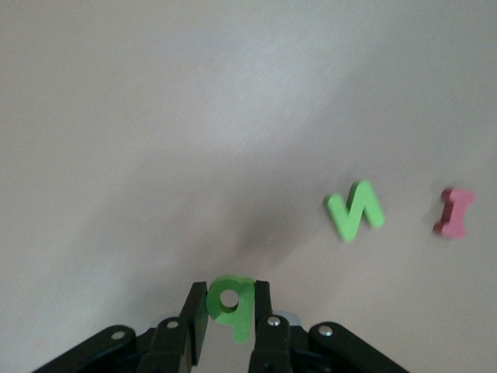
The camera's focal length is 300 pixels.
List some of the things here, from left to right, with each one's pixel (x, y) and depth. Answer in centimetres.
green letter N: [362, 199]; 19.4 cm
pink letter I: [451, 224]; 19.7 cm

